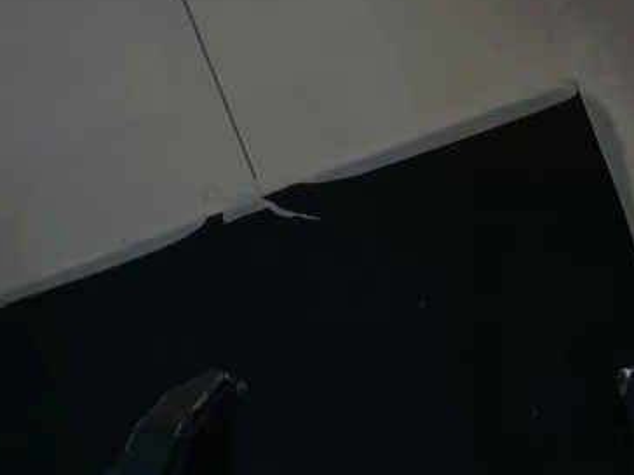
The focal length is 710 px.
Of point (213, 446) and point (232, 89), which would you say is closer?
point (213, 446)

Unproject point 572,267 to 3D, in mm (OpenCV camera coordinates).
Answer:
(218, 25, 596)

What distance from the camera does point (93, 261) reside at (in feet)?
2.939

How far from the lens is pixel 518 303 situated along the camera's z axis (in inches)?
24.58

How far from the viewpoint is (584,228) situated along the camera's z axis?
0.585m

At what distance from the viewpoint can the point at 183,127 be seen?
2.556ft

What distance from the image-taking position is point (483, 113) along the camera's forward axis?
611 millimetres

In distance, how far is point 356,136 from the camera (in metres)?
0.678

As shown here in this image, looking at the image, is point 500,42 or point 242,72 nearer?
point 500,42

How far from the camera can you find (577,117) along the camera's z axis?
0.574m

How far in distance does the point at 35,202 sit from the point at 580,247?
662mm

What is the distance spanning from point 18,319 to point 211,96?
0.463m

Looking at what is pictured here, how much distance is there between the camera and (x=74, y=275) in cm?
91.8

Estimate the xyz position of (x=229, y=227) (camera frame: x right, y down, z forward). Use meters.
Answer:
(-0.093, -0.010, 0.777)

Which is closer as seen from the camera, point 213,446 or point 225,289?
point 213,446

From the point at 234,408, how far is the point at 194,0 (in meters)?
0.686

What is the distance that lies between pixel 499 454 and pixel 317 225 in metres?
0.287
